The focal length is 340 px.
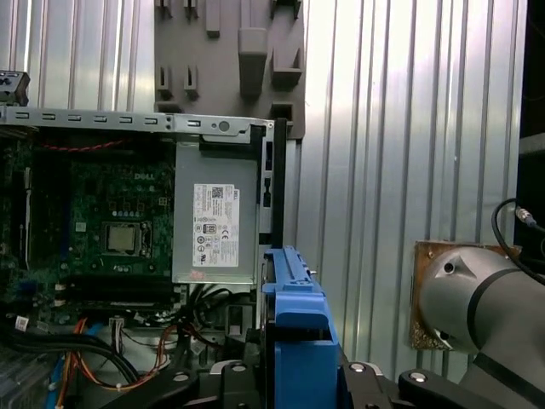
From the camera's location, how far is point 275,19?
1.537ft

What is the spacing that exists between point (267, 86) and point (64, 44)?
0.932 ft

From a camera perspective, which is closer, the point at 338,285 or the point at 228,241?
the point at 228,241

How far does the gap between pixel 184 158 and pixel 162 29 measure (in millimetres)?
257

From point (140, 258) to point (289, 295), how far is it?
1.222ft

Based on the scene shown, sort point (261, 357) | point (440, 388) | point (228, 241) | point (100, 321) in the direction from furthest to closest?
point (100, 321) → point (228, 241) → point (261, 357) → point (440, 388)

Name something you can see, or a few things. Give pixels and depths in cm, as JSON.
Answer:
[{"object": "disk", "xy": [294, 311], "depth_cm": 11.3}]

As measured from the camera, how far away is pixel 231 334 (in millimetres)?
320

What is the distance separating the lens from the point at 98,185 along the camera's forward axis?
442 mm

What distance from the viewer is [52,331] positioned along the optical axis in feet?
1.36

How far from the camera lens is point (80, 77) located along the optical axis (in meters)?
0.46

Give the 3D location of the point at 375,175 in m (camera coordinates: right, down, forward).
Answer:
(0.149, -0.049, 0.488)

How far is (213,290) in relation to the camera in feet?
1.51

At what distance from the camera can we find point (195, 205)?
313 mm

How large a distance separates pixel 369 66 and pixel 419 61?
77 mm

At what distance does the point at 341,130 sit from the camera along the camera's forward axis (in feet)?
1.59

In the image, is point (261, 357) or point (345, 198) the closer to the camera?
point (261, 357)

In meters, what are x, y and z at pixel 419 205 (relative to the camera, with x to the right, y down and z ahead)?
(0.215, -0.004, 0.493)
